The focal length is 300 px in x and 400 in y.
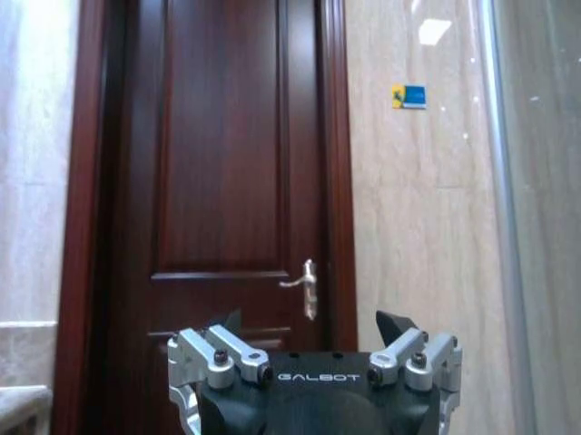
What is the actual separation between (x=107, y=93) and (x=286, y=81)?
1.879 feet

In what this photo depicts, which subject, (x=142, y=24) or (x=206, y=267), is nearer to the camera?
(x=206, y=267)

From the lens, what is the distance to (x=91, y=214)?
82.0cm

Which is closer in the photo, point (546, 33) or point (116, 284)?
point (116, 284)

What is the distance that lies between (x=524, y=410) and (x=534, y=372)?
88 millimetres

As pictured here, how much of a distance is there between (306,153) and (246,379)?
3.013 feet

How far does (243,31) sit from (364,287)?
788 millimetres

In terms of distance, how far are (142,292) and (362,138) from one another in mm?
770

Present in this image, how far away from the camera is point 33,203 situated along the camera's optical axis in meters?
0.802

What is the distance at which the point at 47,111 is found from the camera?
33.04 inches

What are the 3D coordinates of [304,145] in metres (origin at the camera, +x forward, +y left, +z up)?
(1.021, -0.034, 0.199)

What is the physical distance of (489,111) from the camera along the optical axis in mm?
990

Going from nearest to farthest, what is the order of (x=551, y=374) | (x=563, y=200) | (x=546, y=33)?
1. (x=551, y=374)
2. (x=563, y=200)
3. (x=546, y=33)

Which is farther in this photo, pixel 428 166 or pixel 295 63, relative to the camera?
pixel 295 63

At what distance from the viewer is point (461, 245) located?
3.009ft

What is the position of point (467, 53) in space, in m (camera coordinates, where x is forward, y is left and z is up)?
(1.023, -0.602, 0.444)

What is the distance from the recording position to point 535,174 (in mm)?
940

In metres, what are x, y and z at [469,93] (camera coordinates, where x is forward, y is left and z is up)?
(1.001, -0.598, 0.329)

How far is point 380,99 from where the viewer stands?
965 mm

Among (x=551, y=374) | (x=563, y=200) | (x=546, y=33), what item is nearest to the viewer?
(x=551, y=374)

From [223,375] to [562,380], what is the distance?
113.4 cm

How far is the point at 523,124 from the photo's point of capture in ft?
3.120

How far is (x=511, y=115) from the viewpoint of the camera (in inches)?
38.07
